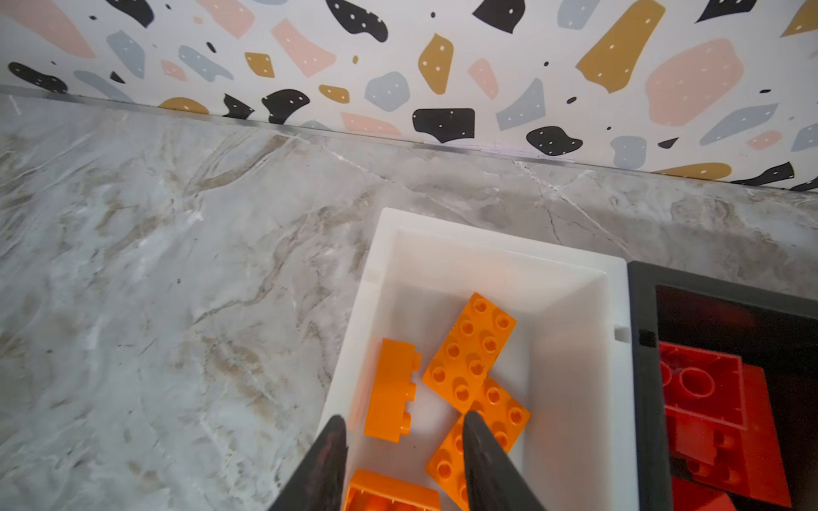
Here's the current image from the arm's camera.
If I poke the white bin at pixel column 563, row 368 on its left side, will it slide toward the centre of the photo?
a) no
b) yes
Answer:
a
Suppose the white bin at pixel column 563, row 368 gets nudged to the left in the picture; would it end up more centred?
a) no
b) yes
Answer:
b
